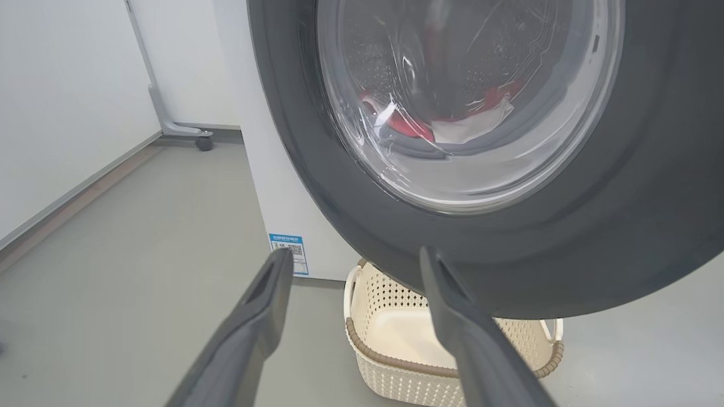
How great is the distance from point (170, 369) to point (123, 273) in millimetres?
254

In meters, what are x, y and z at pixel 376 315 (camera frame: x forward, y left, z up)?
(0.582, -0.027, -0.203)

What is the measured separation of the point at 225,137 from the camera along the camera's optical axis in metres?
1.074

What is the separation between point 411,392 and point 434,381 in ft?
0.180

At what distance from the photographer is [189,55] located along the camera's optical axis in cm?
92.9

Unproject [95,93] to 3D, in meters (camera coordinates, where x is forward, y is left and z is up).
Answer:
(0.820, 0.688, 0.286)

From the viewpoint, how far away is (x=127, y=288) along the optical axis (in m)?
0.592

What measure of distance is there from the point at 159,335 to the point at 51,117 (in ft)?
1.973

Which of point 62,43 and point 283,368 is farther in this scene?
point 62,43

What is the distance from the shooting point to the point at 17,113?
64.8 cm

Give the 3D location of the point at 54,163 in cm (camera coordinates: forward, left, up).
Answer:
(73.9, 73.1, 9.8)

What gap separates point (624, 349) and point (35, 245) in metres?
1.163

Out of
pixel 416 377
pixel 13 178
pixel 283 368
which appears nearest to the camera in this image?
pixel 416 377

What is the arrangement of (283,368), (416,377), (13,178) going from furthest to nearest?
(13,178), (283,368), (416,377)

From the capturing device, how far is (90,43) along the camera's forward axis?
2.574 ft

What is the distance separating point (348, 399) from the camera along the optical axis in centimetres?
47.3

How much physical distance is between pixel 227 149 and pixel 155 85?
0.281 m

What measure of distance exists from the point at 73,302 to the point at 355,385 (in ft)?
1.739

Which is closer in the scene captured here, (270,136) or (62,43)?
(270,136)

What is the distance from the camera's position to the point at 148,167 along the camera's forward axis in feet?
3.084

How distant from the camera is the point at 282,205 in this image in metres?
0.582

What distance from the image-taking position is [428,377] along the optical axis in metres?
0.377
